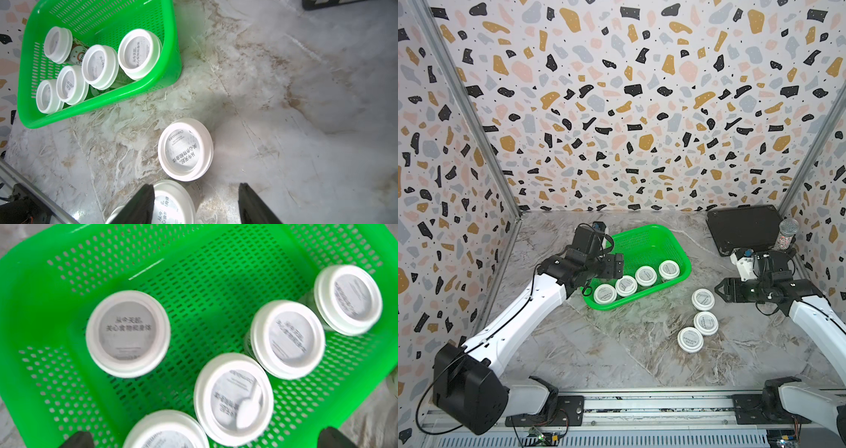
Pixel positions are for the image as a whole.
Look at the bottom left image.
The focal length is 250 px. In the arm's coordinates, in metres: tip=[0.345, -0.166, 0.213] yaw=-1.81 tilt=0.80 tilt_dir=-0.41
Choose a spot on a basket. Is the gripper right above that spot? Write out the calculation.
Basket: pixel (6, 315)
Where the gripper would land: (179, 412)
Gap right in the picture ~ -0.138 m
Gap up in the picture ~ 0.069 m
Picture right, in the arm's axes = (cos(yaw), sin(yaw)) = (cos(-1.81), sin(-1.81)) = (-0.237, -0.972)
Picture up, in the arm's axes = (-sin(yaw), cos(yaw)) = (0.972, -0.237)
Move = gap right * picture right + gap up * picture up = -0.138 * (-0.237, -0.972) + 0.069 * (0.972, -0.237) = (0.100, 0.118) m
New position = tip + move = (0.345, -0.166) + (0.100, 0.118) = (0.445, -0.048) m
Length of the move = sqrt(0.100**2 + 0.118**2) = 0.155 m
Lined up (within 0.02 m)? 0.155 >= 0.02, so no
